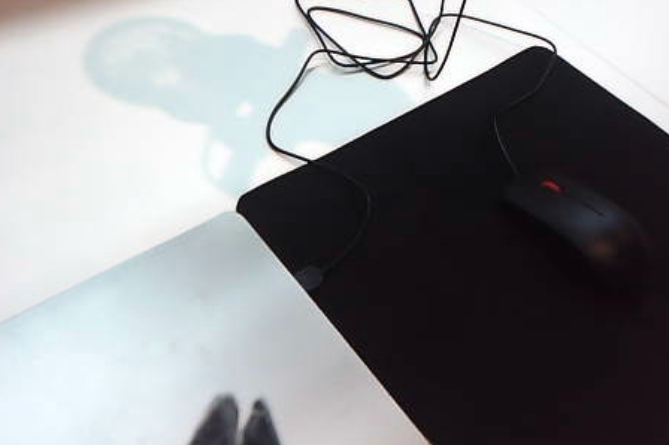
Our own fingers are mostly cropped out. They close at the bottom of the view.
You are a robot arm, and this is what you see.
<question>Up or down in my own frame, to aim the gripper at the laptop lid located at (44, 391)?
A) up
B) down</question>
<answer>B)</answer>
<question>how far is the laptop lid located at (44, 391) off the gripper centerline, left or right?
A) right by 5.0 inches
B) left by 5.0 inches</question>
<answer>B)</answer>
